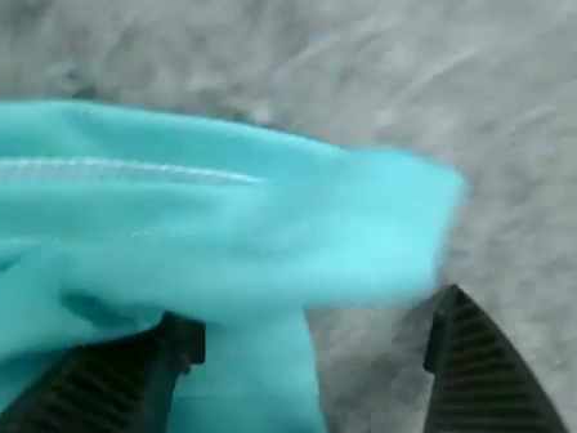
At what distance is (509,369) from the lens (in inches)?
3.92

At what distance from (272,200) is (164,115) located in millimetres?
25

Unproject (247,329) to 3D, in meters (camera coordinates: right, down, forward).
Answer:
(-0.008, 0.023, 0.119)

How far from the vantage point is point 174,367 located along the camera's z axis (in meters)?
0.112

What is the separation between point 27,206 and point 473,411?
8.4cm

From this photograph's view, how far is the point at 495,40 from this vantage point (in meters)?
0.104

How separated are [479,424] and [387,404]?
45 mm

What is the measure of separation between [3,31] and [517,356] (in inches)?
4.01

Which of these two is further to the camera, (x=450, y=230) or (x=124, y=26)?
(x=450, y=230)

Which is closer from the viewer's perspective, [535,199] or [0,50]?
[0,50]

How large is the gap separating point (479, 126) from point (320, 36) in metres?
0.034

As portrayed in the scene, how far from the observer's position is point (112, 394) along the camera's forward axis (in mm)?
94

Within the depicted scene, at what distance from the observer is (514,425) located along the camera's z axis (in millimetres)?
89

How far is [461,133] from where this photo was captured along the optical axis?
0.359 feet

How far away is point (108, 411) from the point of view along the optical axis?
9.0 centimetres

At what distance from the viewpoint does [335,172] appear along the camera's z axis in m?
0.108

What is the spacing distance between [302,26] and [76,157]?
4.7 cm

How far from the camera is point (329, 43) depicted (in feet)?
0.332

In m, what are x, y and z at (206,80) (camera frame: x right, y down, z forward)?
(-0.014, -0.024, 0.101)

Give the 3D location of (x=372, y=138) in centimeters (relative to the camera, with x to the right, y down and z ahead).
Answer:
(1.5, -1.4, 10.8)
